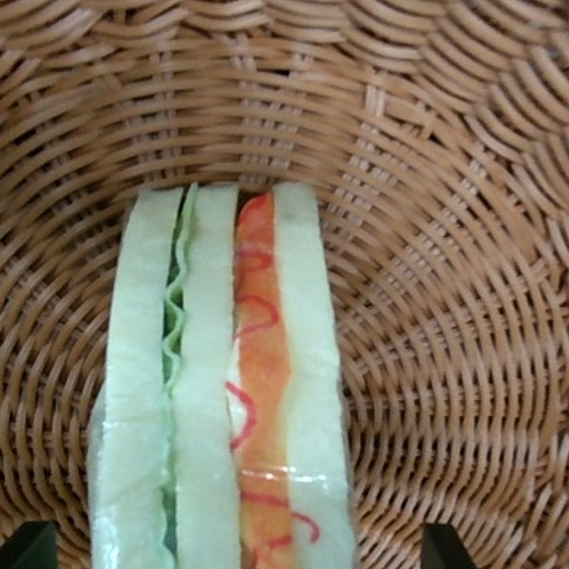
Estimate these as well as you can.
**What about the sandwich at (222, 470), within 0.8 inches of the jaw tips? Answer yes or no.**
No

